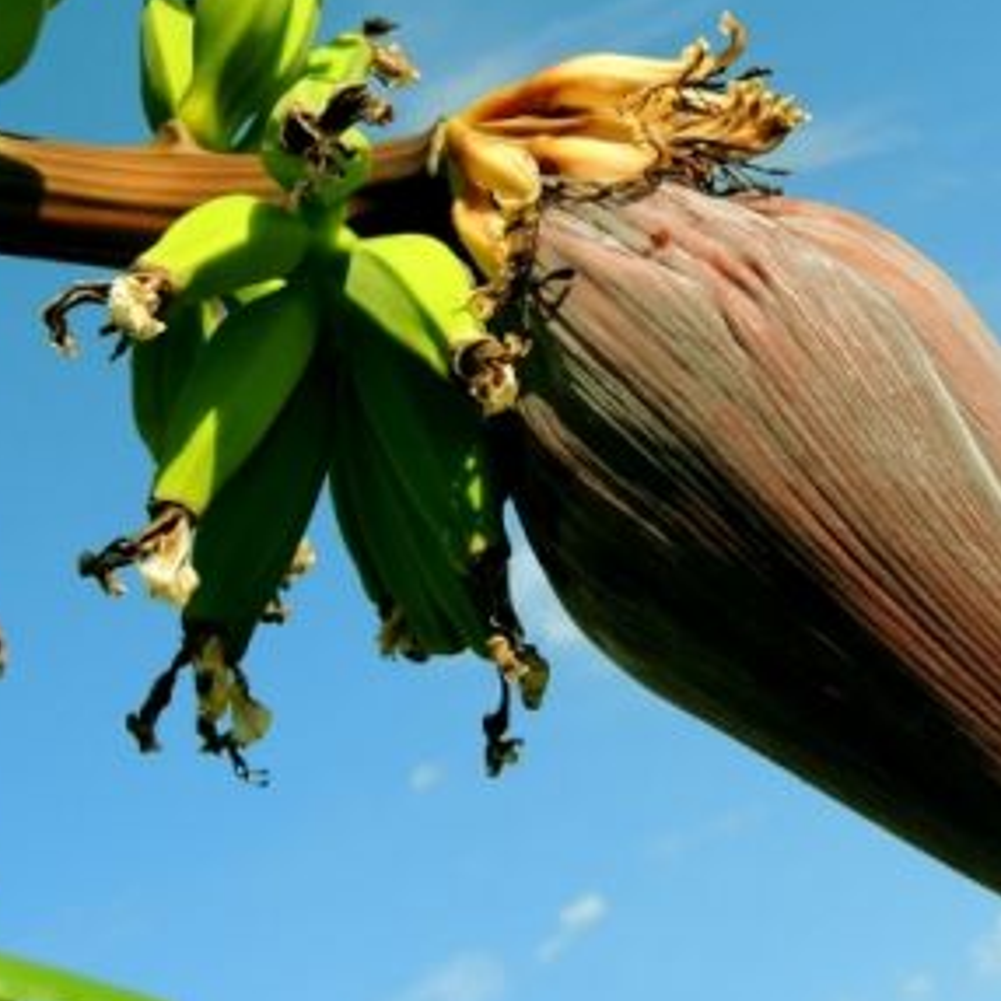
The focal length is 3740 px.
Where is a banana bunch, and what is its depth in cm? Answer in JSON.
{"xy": [299, 421], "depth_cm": 86.1}
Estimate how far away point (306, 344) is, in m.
0.841
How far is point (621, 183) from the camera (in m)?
0.831
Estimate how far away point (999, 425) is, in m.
0.790
